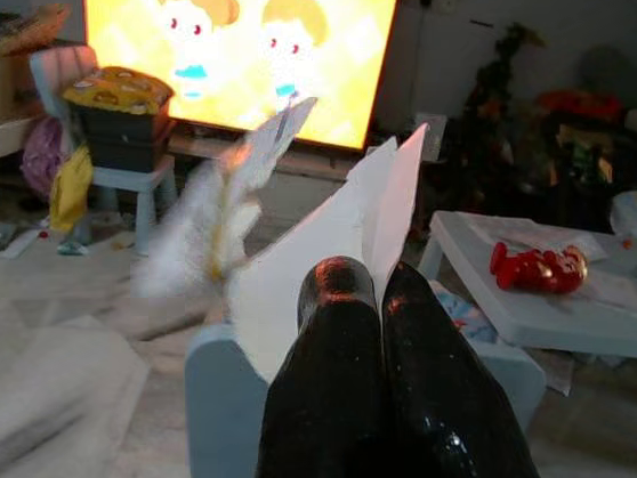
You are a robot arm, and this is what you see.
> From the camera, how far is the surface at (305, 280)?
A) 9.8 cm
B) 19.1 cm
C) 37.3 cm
A
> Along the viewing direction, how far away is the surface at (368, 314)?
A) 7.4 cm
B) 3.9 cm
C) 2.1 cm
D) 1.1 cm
A
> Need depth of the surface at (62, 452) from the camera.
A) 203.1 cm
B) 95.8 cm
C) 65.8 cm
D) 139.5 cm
B
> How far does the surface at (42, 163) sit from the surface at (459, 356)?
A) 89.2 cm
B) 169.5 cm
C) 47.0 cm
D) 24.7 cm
B
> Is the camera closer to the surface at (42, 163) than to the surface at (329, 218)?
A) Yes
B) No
B
